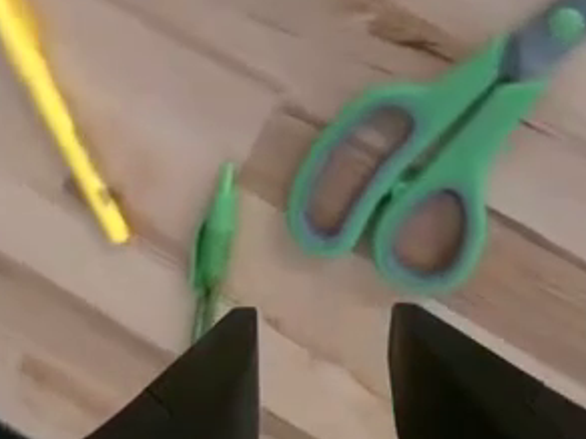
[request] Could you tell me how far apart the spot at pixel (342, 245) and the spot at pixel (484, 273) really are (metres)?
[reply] About 0.056m apart.
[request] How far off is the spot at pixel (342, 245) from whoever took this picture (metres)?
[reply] The camera is 0.250m from the spot at pixel (342, 245).
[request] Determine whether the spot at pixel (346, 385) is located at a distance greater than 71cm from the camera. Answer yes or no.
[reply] no
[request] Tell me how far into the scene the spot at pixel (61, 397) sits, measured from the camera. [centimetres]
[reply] 31.6cm or so.
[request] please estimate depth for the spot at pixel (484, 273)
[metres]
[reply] 0.253m.
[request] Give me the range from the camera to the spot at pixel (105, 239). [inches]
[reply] The camera is 11.0in from the spot at pixel (105, 239).
